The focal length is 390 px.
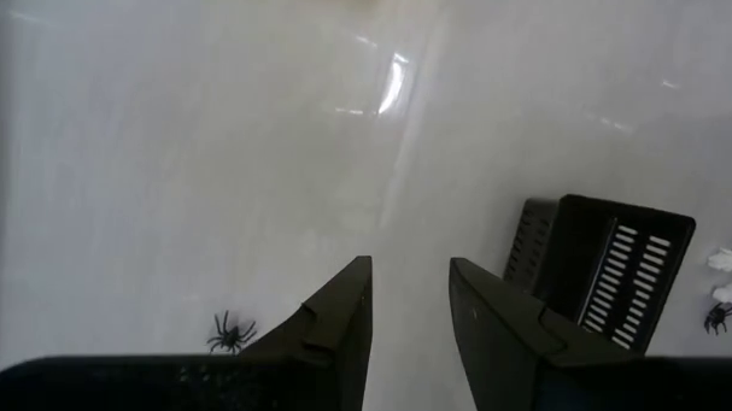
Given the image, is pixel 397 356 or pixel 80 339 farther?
pixel 397 356

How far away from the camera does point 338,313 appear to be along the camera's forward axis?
0.072m

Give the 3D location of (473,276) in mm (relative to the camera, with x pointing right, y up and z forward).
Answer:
(25, -17, 91)

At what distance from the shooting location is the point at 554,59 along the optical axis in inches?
10.27

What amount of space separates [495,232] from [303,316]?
24.1 cm

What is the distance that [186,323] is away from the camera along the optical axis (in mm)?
258

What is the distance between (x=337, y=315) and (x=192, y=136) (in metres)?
0.194

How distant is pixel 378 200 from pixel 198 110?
0.122 metres

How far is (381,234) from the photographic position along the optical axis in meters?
0.269

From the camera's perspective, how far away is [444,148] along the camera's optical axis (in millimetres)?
262

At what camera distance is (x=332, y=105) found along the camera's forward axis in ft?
0.787

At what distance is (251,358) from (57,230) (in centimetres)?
25.4

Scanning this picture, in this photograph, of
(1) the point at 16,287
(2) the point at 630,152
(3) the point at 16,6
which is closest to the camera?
(3) the point at 16,6

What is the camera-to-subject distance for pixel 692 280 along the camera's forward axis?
1.123 ft

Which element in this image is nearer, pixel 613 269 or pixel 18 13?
pixel 18 13

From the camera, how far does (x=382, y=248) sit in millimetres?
272

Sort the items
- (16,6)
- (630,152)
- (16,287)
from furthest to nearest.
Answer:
(630,152), (16,287), (16,6)

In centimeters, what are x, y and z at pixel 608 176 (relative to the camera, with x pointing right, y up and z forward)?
(18.8, 2.2, 29.5)

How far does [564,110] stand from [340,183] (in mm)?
168

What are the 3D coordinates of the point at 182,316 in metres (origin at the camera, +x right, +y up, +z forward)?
(-0.119, -0.072, 0.256)

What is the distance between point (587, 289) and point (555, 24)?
206 millimetres

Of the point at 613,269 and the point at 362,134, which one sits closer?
the point at 362,134

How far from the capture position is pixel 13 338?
23.9 cm
